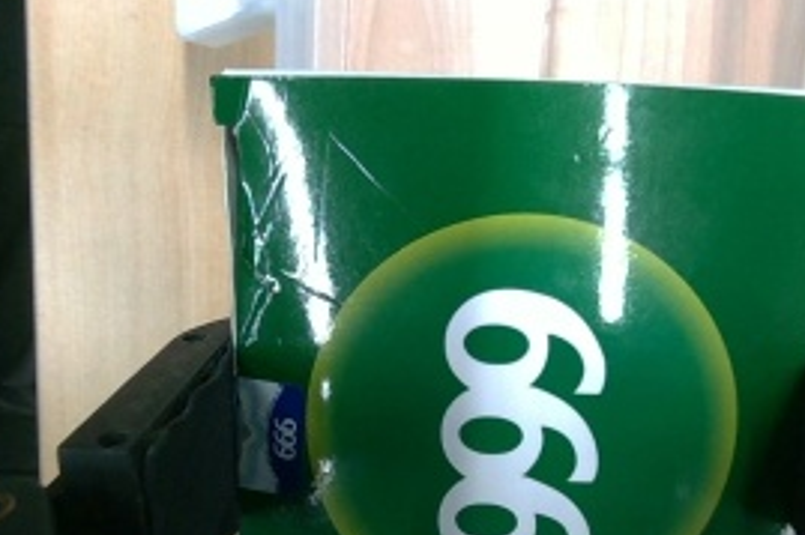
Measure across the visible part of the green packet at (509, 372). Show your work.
True size ≈ 7.2 cm
Endpoints: (240, 372), (800, 372)
Apparent size = 800 - 240 = 560 px
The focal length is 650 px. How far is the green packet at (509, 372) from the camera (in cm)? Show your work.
Distance = focal length × true size / apparent size = 650 × 7.2 / 560 = 8.4 cm
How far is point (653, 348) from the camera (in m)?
0.080
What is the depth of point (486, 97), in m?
0.076
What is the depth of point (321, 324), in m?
0.081
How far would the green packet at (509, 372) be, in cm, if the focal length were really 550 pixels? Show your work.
Distance = focal length × true size / apparent size = 550 × 7.2 / 560 = 7.1 cm
